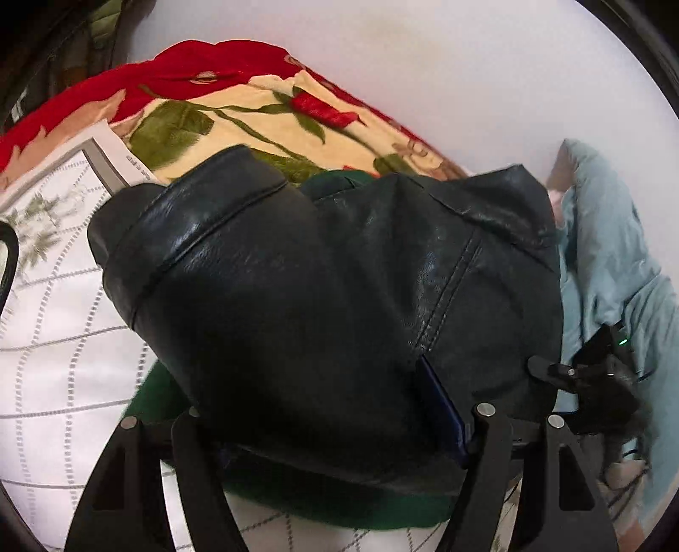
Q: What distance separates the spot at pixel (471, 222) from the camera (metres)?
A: The spot at pixel (471, 222) lies at roughly 0.173 m from the camera.
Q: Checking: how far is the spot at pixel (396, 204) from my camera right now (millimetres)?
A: The distance between the lens and the spot at pixel (396, 204) is 176 mm.
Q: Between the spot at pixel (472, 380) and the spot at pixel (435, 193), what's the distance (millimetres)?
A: A straight line from the spot at pixel (472, 380) to the spot at pixel (435, 193) would be 139 mm long.
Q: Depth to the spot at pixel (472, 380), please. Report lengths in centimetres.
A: The camera sees the spot at pixel (472, 380) at a depth of 13.4 cm.
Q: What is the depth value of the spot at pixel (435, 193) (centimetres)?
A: The camera is separated from the spot at pixel (435, 193) by 18.5 cm.
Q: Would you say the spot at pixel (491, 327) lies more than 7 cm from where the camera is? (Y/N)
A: Y
